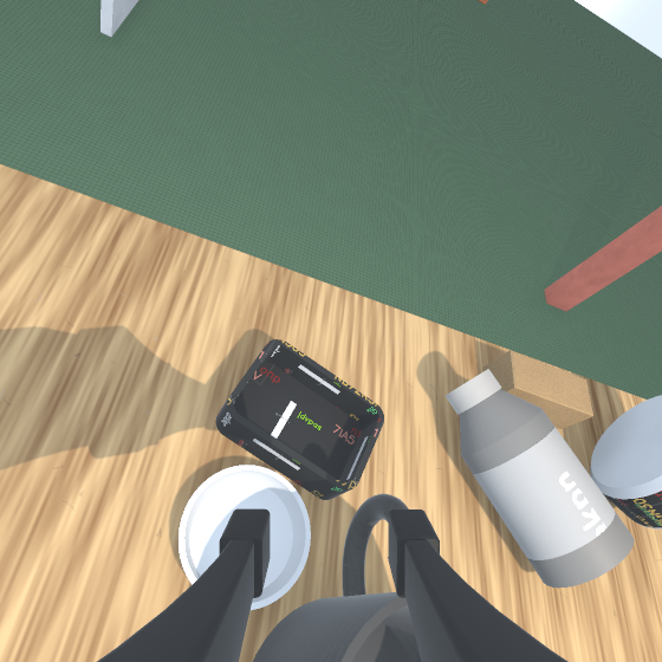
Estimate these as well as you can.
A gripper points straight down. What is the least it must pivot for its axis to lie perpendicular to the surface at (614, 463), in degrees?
90

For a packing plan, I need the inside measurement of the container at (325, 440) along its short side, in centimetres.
4.4

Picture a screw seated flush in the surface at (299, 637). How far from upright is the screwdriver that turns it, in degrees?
90

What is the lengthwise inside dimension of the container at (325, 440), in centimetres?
6.7

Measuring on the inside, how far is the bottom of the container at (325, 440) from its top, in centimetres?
2.0

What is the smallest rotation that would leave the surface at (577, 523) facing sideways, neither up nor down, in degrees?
57

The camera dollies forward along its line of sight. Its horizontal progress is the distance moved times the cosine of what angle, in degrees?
51

